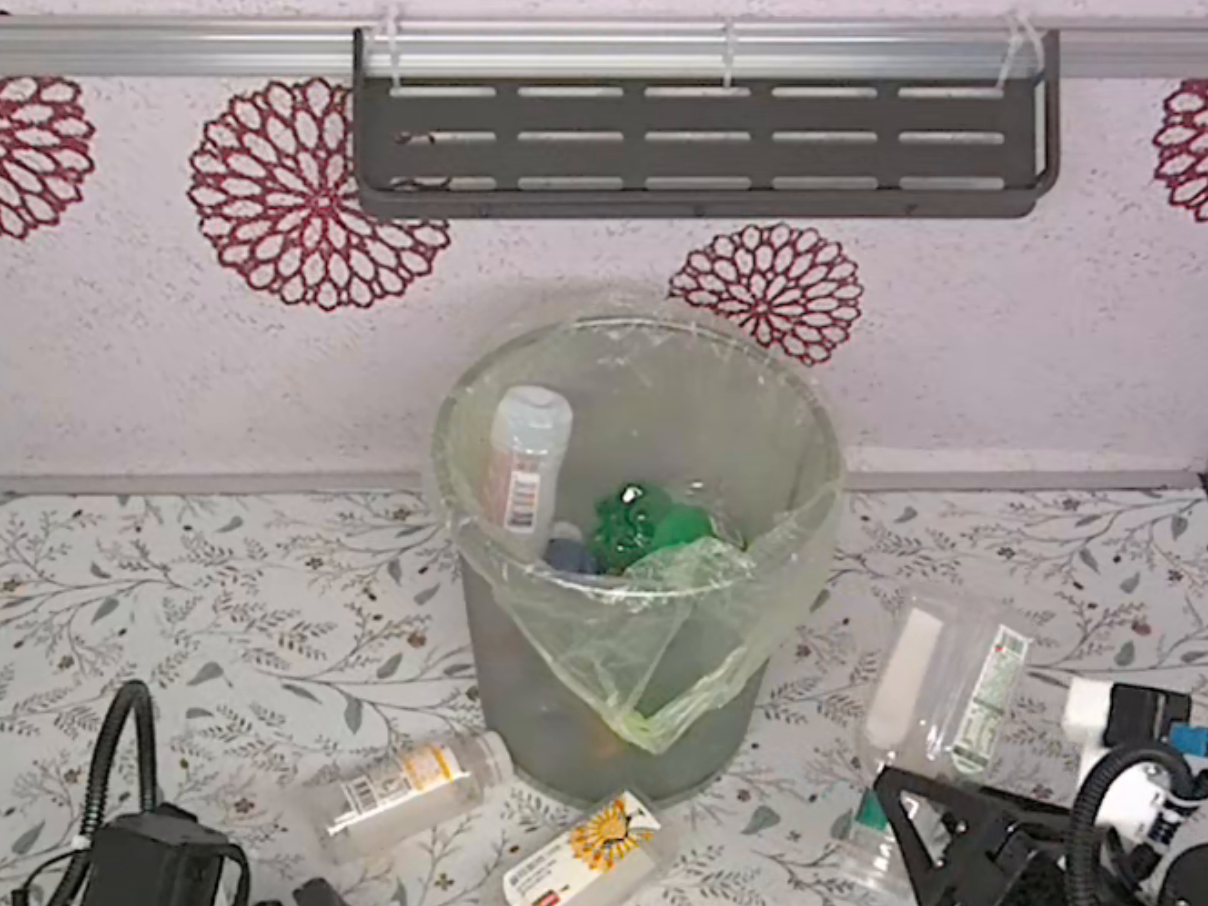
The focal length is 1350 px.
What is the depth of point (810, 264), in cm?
111.8
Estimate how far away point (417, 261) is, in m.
1.11
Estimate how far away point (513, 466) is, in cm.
92.9
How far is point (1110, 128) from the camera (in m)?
1.02
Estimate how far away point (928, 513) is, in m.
1.23
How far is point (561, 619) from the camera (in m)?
0.81
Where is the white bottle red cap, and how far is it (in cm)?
(528, 444), 91.7 cm
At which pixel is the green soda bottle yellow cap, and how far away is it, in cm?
(630, 521), 88.9 cm
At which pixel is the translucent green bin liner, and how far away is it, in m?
(643, 490), 0.900 m
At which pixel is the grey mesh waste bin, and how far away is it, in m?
(637, 504), 0.897 m
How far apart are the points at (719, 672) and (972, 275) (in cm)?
47.4
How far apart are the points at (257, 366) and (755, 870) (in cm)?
60.4
